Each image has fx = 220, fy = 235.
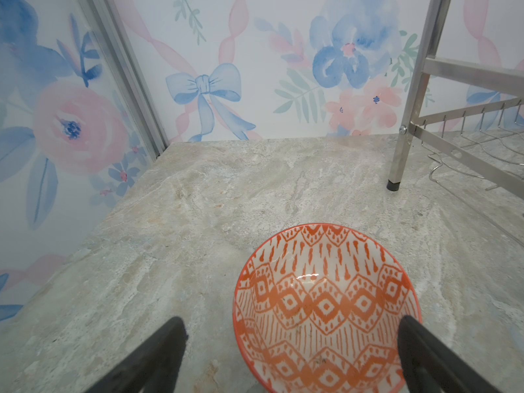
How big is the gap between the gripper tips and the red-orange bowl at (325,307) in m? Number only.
0.097
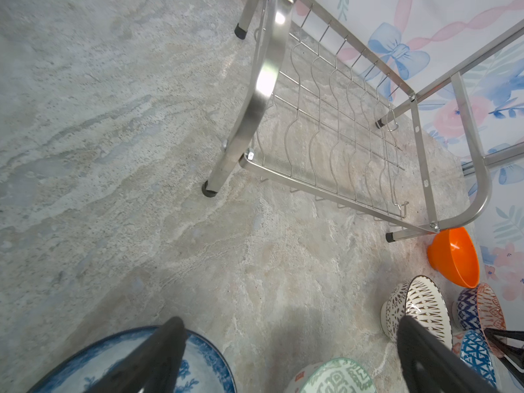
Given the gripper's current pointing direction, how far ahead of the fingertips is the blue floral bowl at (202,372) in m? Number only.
0.041
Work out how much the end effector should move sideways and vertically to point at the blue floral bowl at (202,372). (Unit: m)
left by 0.075, then down by 0.115
